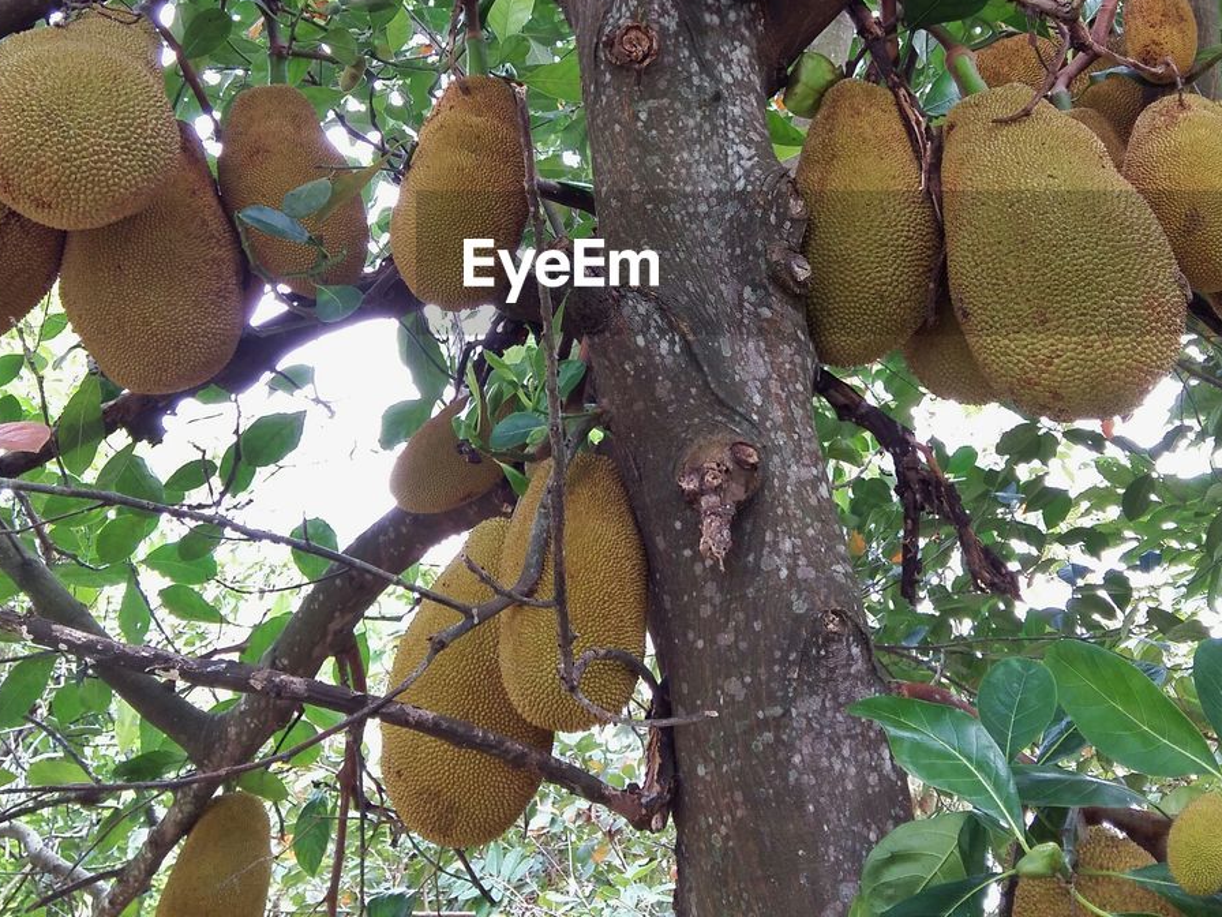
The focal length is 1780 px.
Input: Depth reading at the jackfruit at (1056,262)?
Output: 2.02 m
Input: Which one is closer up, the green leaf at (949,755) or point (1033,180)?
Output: the green leaf at (949,755)
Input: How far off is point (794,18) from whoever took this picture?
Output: 2.26 m
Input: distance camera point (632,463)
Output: 1.97 m
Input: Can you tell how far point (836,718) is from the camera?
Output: 1.73 m
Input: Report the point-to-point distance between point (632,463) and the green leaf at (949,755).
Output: 0.54 m
